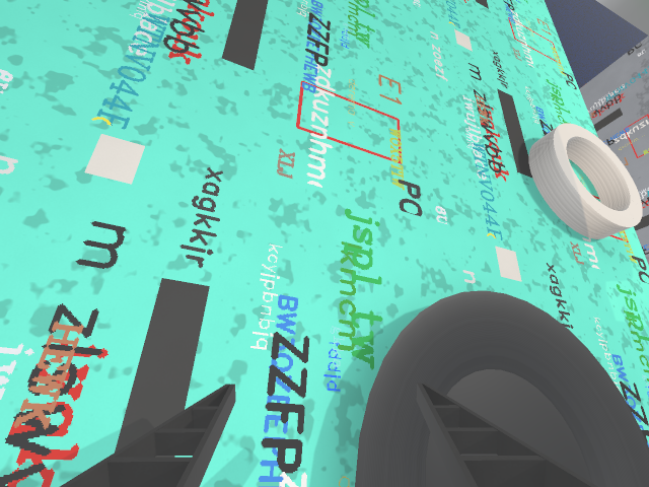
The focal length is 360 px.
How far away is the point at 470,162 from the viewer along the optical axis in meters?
0.28

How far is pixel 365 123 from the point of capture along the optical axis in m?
0.25

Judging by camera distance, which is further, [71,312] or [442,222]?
[442,222]

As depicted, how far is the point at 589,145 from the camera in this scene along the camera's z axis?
33.4 centimetres

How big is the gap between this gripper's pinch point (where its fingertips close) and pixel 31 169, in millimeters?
152

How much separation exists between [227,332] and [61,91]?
140mm

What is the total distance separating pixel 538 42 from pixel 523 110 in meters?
0.16

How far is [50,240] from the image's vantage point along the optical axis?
0.14 m

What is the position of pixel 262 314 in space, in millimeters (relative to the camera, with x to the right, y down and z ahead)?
(-29, 33, 167)

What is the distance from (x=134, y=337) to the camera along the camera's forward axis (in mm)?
143

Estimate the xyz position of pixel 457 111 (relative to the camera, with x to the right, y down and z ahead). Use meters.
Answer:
(0.114, -0.113, 0.306)

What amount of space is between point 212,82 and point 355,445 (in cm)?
20.8

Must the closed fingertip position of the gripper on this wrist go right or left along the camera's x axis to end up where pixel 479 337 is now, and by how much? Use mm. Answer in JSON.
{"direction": "right", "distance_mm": 85}

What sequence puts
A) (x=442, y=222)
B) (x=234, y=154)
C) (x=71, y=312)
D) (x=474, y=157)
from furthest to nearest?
(x=474, y=157)
(x=442, y=222)
(x=234, y=154)
(x=71, y=312)

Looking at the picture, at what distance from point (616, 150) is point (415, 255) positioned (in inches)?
27.14

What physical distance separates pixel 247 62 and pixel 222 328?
0.17 meters

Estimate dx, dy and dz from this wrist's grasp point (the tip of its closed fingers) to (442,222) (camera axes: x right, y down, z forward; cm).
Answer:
(7.9, -6.5, 11.7)

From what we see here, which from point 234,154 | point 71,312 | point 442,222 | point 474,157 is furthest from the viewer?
point 474,157

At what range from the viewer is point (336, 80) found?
25.7 cm

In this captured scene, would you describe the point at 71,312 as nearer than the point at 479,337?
Yes

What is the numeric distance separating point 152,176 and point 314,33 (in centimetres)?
17.5

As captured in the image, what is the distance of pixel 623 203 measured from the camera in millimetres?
319

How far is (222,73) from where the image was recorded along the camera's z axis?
217 millimetres

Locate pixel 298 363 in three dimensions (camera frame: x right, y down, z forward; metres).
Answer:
(-0.012, 0.055, 0.164)

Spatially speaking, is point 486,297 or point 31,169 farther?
point 486,297

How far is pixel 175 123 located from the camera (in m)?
0.19
